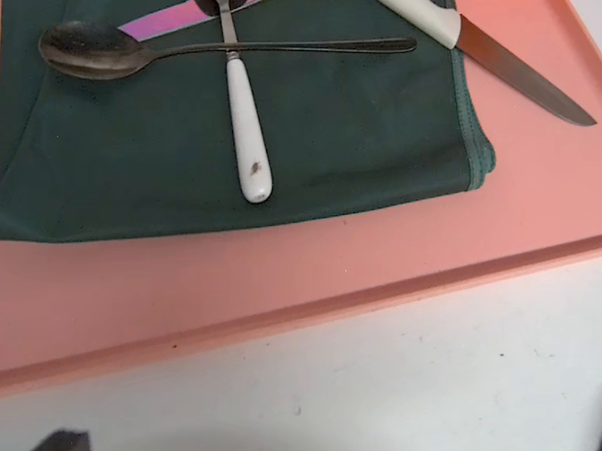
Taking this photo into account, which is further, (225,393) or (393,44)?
(393,44)

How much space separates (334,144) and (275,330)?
0.096m

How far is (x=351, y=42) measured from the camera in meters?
0.311

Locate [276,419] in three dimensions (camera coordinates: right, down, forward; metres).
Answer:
(-0.009, 0.074, 0.240)

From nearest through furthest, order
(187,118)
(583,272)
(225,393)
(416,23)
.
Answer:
(225,393), (583,272), (187,118), (416,23)

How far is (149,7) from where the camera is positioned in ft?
1.060

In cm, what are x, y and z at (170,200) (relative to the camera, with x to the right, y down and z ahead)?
(-6.3, -1.3, 27.1)

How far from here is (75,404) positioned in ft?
0.799

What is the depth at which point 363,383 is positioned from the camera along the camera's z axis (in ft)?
0.804

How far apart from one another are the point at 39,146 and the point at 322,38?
16.3 cm

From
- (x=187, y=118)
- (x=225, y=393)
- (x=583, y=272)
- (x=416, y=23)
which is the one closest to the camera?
(x=225, y=393)

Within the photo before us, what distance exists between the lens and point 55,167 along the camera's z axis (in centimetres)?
27.6

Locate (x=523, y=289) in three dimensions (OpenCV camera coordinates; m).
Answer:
(0.109, 0.028, 0.261)

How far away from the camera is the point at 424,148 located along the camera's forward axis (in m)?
0.283

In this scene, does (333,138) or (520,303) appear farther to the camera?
(333,138)

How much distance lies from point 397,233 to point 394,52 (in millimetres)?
106

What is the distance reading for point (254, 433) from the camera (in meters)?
0.238

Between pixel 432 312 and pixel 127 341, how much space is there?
13.7 centimetres

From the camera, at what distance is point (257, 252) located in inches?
10.50

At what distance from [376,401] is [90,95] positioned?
0.675ft

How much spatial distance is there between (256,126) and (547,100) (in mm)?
170

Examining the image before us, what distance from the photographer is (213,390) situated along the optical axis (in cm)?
24.4

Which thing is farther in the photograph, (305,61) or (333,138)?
(305,61)
